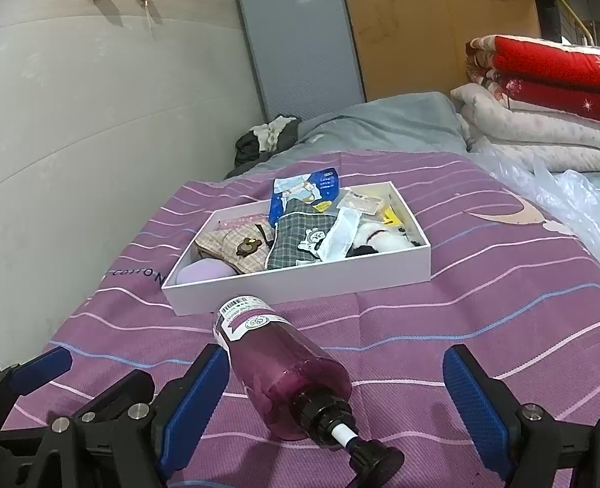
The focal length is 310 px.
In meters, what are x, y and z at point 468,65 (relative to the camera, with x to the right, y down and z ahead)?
(0.603, -0.686, 0.890)

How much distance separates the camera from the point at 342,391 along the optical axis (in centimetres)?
16.1

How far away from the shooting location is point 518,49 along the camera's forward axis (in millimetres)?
496

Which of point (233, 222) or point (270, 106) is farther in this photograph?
point (270, 106)

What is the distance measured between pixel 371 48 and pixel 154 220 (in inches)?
39.81

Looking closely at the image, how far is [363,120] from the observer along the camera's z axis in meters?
0.860

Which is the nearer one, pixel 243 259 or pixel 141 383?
pixel 141 383

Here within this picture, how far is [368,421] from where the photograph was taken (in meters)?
0.154

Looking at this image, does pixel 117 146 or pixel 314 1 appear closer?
pixel 117 146

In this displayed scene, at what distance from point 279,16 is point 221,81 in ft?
1.320

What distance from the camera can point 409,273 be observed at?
26.7 cm

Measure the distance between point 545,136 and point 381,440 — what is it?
2.785ft

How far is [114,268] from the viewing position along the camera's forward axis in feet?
1.184

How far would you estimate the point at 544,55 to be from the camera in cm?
46.7

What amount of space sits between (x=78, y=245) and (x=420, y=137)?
85.1cm

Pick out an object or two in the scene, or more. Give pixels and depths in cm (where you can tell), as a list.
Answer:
- blue packet (306, 192)
- pink pump bottle (278, 369): 15.5 cm

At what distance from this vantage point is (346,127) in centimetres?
84.7

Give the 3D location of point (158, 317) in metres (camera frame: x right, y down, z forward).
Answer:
(-0.151, 0.075, 0.295)
